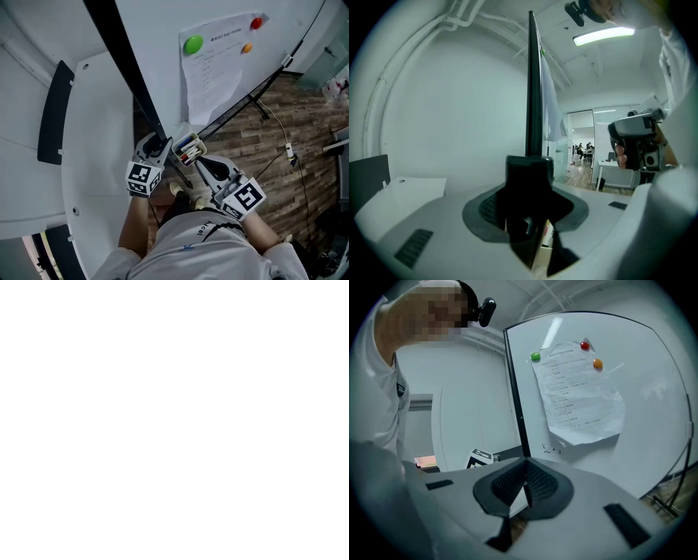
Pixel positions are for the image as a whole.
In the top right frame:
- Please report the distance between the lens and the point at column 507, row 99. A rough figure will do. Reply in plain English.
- Maybe 1188mm.
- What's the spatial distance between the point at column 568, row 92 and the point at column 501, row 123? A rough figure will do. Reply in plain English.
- 2957mm
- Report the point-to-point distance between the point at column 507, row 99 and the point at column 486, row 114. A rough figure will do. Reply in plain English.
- Approximately 438mm.
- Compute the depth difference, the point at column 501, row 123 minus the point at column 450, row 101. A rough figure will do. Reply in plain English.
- 464mm behind.
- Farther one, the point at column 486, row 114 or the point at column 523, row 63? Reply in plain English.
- The point at column 523, row 63 is deeper.
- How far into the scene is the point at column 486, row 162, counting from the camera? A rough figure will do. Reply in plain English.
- Maybe 948mm.
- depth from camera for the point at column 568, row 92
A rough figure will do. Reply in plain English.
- About 2645mm from the camera.
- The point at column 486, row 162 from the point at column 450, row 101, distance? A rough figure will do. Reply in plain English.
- Looks like 799mm.
